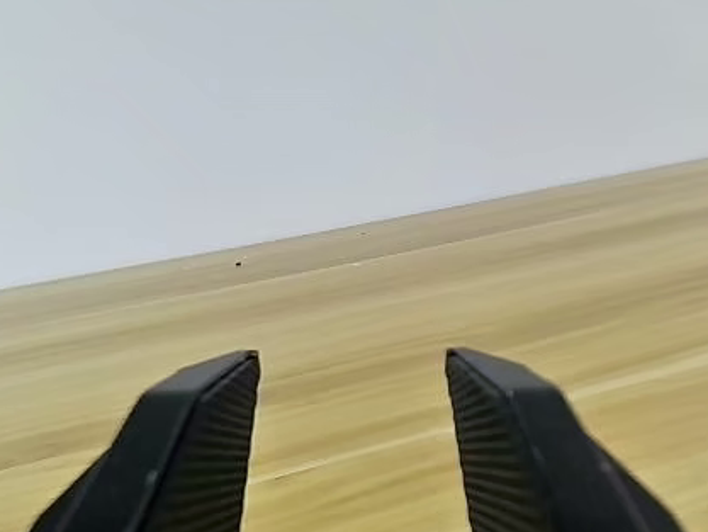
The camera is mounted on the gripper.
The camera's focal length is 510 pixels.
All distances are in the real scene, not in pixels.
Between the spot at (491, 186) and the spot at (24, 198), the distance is 49.7 centimetres.
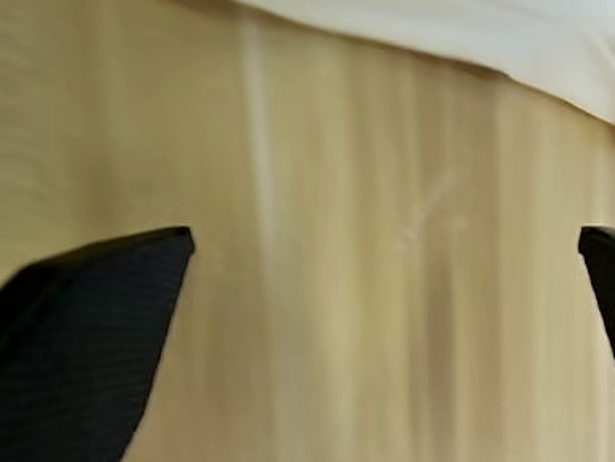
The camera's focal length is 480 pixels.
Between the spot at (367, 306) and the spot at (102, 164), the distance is 8.7 centimetres.
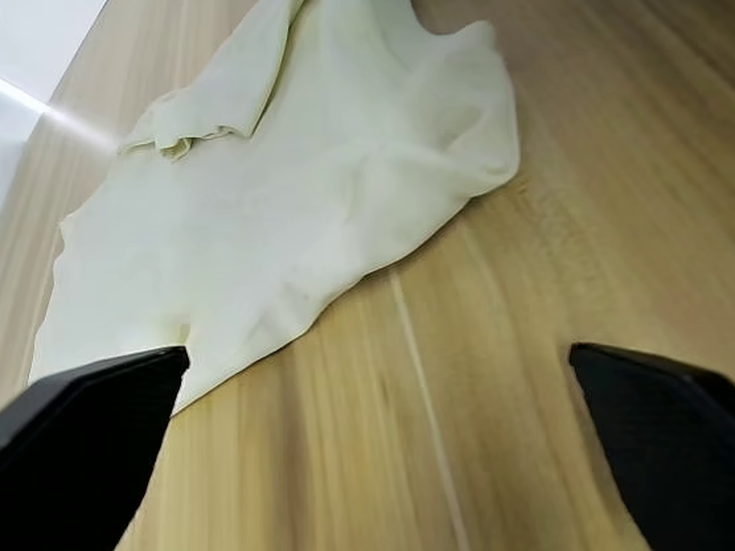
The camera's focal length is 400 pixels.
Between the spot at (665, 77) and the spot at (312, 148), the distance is 13.4 centimetres.
